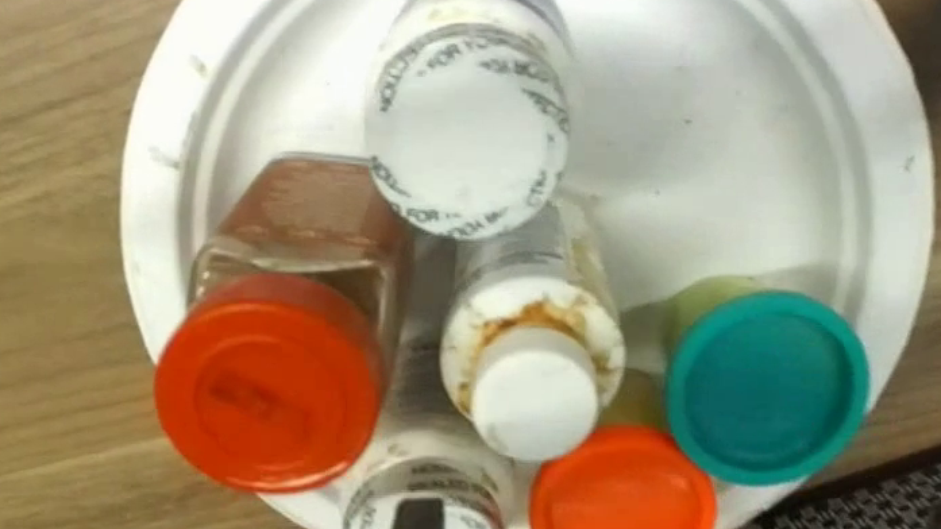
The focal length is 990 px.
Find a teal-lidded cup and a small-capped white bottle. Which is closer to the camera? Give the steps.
Teal-lidded cup: pixel (766, 389), depth ≈ 25.2 cm
Small-capped white bottle: pixel (536, 389), depth ≈ 20.4 cm
Depths: 20.4 < 25.2
Answer: small-capped white bottle
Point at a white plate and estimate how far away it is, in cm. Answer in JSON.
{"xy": [754, 92], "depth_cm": 26.2}
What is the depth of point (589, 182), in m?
0.277
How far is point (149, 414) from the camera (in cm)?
31.7
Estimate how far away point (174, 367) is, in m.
0.188
